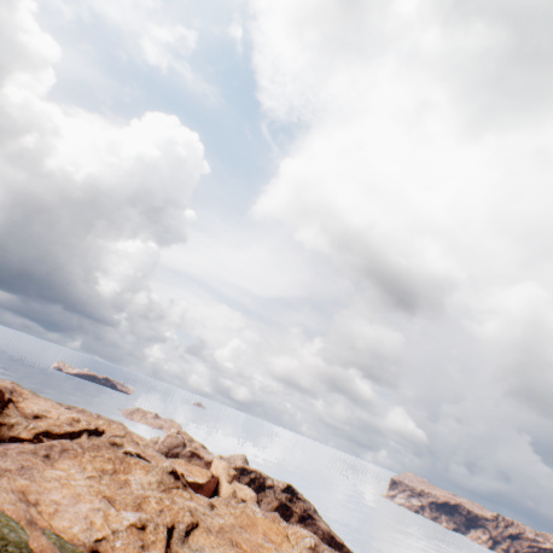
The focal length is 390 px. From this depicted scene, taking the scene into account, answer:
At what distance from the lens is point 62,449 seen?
53802 mm

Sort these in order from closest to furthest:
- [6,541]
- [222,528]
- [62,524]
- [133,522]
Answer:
[6,541] → [62,524] → [133,522] → [222,528]

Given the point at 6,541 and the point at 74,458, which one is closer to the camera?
the point at 6,541

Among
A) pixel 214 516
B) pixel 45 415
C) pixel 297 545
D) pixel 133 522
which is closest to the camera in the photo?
pixel 133 522

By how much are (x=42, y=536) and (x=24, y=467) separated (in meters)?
15.0

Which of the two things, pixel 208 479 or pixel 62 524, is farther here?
pixel 208 479

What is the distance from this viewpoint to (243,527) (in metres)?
52.5

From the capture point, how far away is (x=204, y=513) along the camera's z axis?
52.1 meters

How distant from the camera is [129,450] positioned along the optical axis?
6503cm

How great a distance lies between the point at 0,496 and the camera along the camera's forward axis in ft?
110

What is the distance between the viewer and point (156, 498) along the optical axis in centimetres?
4586

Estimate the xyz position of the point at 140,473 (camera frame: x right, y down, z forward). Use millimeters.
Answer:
(-20447, 29116, 60436)

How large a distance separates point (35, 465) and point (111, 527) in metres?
13.1

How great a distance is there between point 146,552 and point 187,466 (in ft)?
160

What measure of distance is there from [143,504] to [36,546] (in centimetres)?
1683

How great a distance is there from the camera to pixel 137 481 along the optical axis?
5729cm

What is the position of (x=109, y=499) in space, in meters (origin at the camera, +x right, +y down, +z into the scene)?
(-19.28, 25.22, 46.55)

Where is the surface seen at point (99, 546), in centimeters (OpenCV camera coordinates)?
(-1552, 2329, 3578)

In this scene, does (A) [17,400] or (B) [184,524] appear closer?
(B) [184,524]

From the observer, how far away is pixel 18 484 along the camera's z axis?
3758 centimetres

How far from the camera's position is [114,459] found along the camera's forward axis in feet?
197

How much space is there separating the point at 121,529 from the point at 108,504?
5.44 meters

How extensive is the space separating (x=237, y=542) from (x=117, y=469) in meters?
21.0
